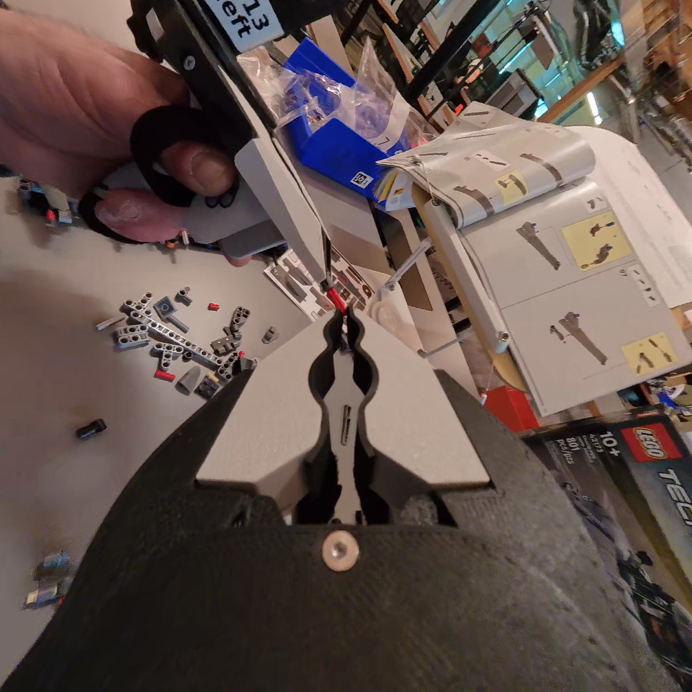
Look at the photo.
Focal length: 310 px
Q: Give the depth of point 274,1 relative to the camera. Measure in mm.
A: 159
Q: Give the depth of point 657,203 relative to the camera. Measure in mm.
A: 440
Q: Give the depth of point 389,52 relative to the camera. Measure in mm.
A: 2613
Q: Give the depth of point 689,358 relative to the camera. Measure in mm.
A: 354
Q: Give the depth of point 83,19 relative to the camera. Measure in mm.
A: 360
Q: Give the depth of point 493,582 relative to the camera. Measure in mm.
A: 47
